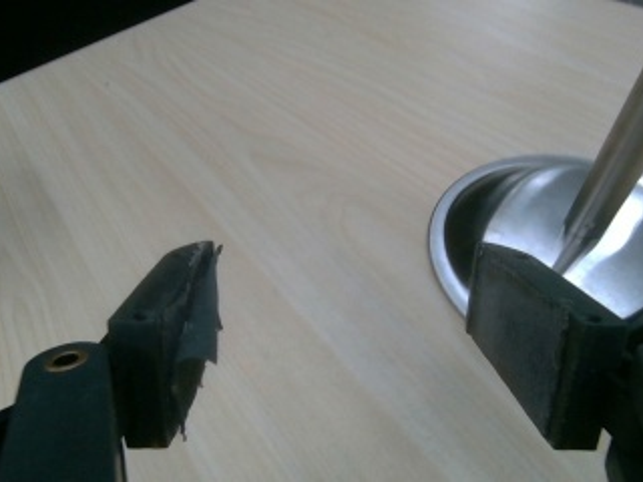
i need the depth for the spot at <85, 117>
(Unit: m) ~0.361 meters
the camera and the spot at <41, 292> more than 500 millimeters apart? no
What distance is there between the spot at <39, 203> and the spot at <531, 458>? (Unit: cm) ~33.3 centimeters
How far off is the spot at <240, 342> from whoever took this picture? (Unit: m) ~0.223 meters
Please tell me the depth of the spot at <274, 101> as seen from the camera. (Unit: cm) ~34.7 centimeters
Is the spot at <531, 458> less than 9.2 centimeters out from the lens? no
